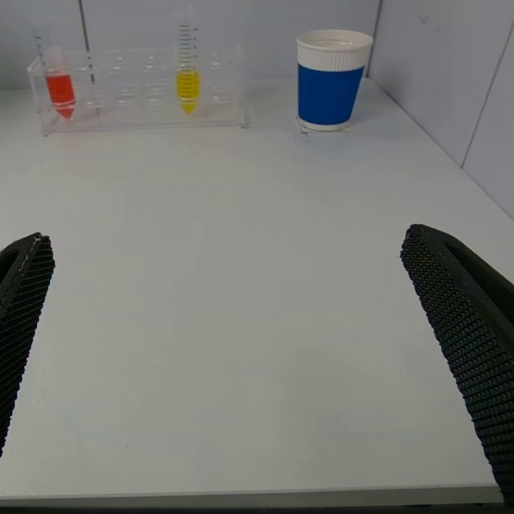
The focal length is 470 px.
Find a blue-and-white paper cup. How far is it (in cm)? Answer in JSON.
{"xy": [333, 51], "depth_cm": 45.4}
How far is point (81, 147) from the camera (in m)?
0.51
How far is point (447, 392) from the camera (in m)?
0.25
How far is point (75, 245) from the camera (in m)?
0.36
